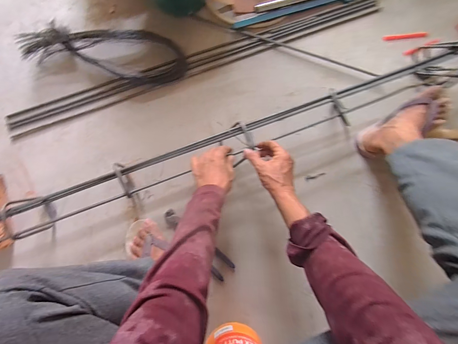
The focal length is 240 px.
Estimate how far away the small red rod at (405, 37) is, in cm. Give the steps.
Edges: (382, 38), (428, 34)
Real span: about 13.7 cm
Span in the image = sqrt((428 - 382)^2 + (38 - 34)^2) = 46 px
Depth = focal length * real span / span in the image = 240 * 13.7 / 46 = 71.5 cm
